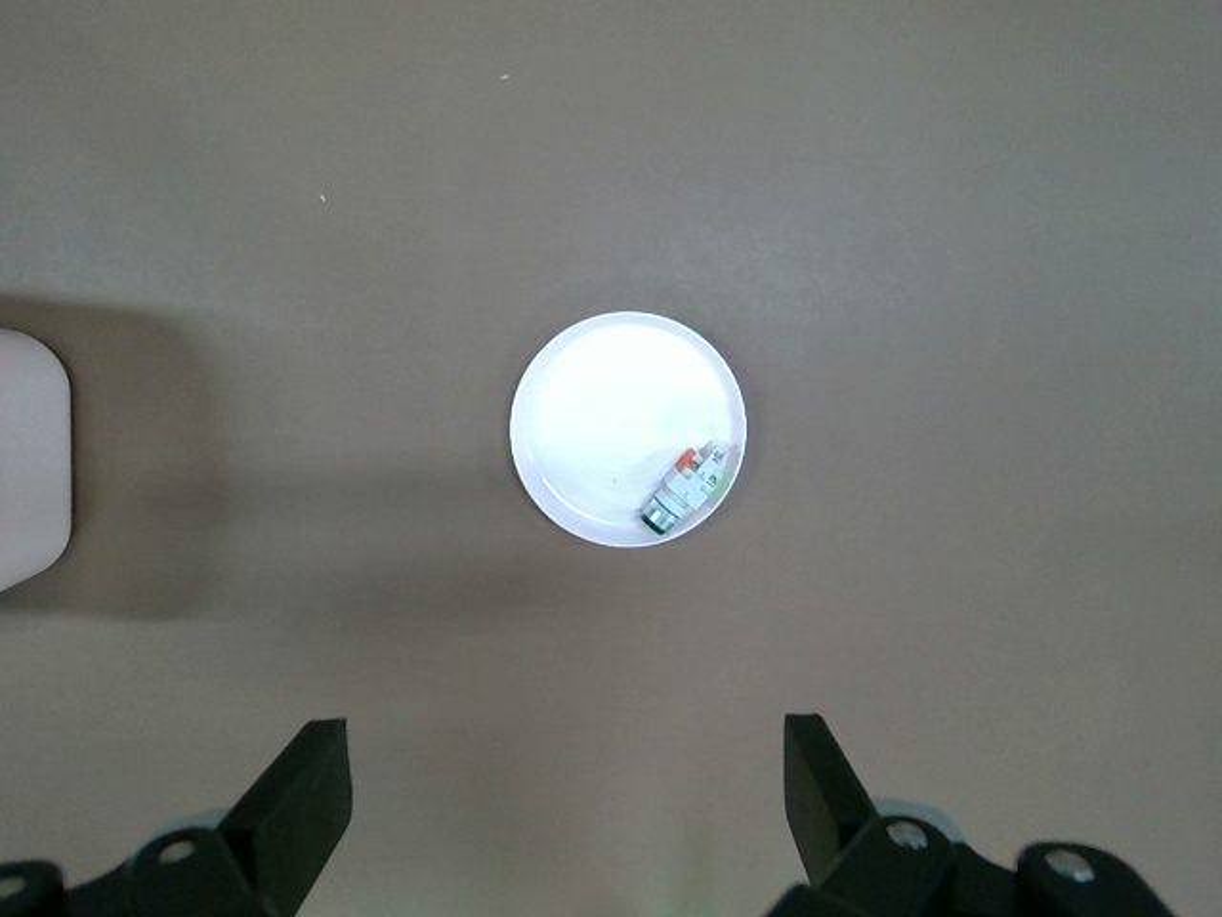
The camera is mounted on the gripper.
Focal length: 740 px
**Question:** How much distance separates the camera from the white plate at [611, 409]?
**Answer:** Along the camera's viewing axis, the white plate at [611, 409] is 59.1 centimetres out.

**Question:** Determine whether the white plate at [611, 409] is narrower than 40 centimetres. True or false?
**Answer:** true

